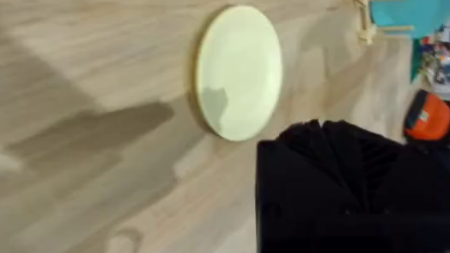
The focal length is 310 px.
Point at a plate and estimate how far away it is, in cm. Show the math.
Location: (239, 64)
Edge pixels: (239, 5), (239, 140)
Apparent size = 140 - 5 = 135 px
True size ≈ 11.6 cm
Distance from the camera = focal length × true size / apparent size = 310 × 11.6 / 135 = 26.6 cm
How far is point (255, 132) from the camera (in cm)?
29.9
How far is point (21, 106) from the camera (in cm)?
15.0
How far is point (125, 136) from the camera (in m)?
0.20
